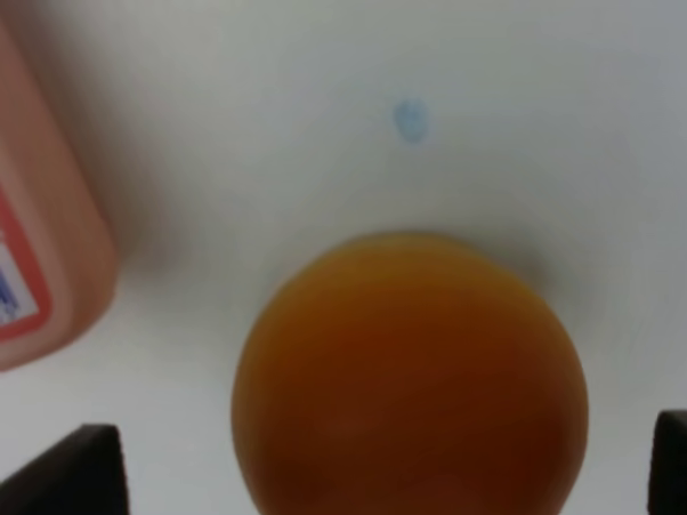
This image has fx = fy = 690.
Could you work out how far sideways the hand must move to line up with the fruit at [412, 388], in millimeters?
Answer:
right 4
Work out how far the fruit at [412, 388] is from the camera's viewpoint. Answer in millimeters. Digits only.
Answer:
118
